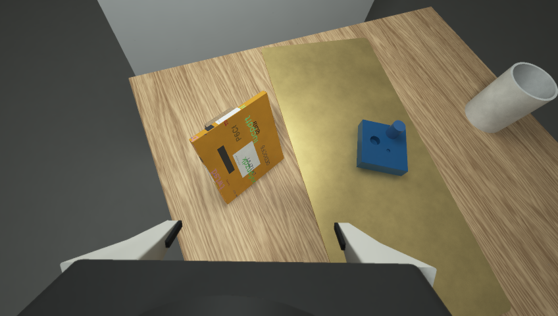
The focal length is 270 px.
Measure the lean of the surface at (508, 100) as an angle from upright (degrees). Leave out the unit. 0
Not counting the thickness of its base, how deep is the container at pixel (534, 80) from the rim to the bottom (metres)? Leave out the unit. 0.11
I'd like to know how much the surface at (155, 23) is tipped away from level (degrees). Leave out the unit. 90
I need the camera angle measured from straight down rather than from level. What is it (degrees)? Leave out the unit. 26
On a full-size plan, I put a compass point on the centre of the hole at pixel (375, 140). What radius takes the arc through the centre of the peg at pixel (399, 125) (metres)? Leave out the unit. 0.04
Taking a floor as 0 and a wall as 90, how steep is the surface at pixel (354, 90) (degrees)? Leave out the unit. 0
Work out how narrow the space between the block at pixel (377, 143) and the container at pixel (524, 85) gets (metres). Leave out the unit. 0.17
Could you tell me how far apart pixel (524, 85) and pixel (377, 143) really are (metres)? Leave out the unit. 0.32
